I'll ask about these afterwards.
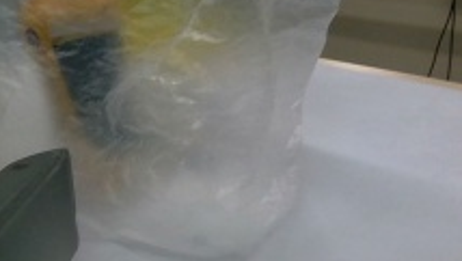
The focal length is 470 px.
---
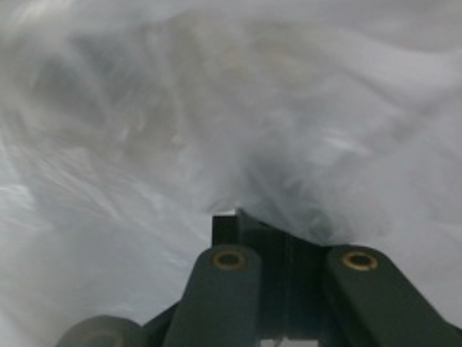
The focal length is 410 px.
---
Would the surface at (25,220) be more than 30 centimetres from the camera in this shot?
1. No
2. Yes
1. No
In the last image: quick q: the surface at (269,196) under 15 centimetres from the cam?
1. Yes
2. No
1. Yes
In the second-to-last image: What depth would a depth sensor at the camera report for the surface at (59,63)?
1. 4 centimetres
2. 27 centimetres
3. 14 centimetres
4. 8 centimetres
2. 27 centimetres
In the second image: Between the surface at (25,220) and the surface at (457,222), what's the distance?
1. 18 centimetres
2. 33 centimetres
1. 18 centimetres
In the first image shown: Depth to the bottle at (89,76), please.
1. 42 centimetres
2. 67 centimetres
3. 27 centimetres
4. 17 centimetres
3. 27 centimetres
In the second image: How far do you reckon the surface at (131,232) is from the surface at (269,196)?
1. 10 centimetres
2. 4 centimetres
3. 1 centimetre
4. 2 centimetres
1. 10 centimetres
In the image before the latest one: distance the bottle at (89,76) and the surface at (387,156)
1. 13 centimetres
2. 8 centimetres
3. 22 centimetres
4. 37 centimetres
3. 22 centimetres
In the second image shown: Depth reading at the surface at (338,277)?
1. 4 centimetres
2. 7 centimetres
2. 7 centimetres
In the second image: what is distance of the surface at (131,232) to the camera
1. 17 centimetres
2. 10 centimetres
1. 17 centimetres
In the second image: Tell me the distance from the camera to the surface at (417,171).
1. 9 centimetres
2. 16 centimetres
2. 16 centimetres
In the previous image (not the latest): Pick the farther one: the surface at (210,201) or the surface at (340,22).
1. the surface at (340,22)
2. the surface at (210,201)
1. the surface at (340,22)
